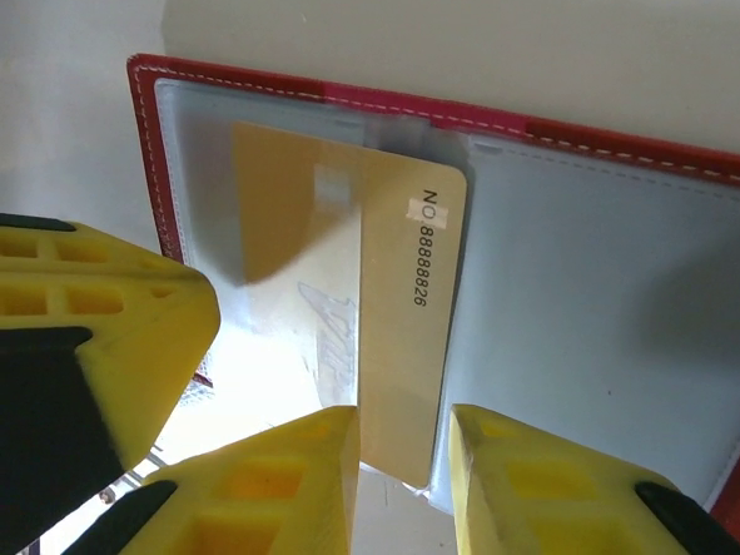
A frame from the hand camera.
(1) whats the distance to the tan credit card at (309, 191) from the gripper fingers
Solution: 5.3cm
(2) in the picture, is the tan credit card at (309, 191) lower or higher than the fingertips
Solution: higher
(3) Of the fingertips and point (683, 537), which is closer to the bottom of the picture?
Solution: point (683, 537)
